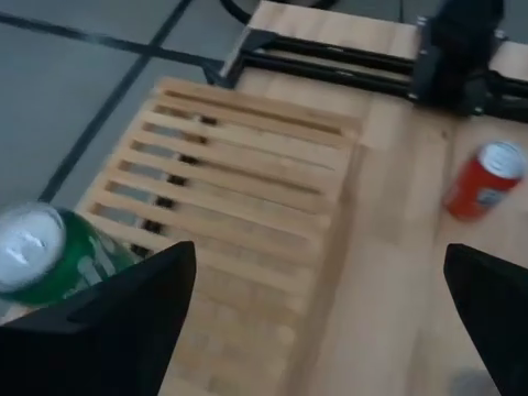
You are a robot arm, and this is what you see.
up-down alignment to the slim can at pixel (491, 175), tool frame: Down: 2.2 inches.
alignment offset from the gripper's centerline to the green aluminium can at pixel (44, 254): Left: 6.3 inches, then down: 1.8 inches.
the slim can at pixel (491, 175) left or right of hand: Right.
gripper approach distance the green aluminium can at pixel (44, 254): 3.5 inches.
